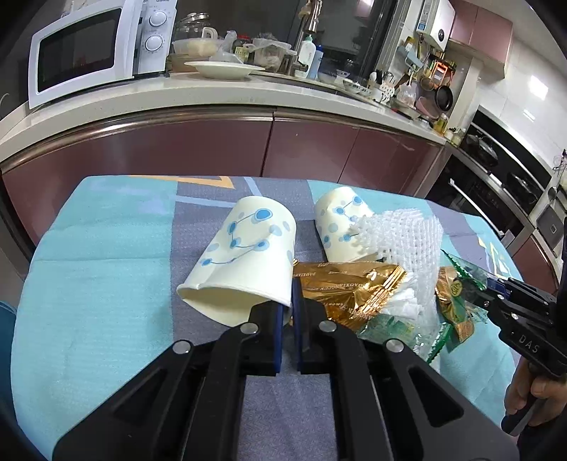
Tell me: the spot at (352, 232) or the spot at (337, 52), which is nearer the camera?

the spot at (352, 232)

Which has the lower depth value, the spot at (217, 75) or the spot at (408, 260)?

the spot at (408, 260)

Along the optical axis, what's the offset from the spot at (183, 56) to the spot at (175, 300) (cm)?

-32.4 cm

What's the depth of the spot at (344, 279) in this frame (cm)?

14.7 cm

